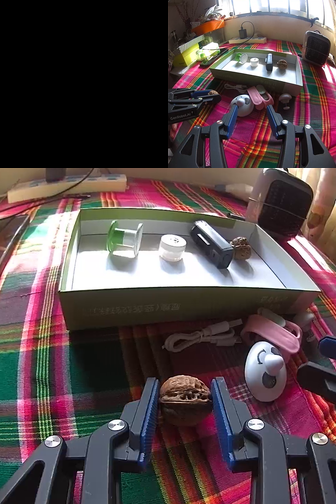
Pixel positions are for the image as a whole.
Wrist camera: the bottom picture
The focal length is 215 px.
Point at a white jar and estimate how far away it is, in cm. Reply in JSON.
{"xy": [172, 247], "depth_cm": 20.1}
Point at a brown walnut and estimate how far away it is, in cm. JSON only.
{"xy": [184, 399], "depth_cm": 10.3}
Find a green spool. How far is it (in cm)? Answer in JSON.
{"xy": [124, 239], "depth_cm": 18.7}
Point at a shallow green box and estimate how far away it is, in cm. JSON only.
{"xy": [185, 306], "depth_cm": 15.1}
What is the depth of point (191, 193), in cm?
43.7
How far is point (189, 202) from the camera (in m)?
0.38
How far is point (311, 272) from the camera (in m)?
0.31
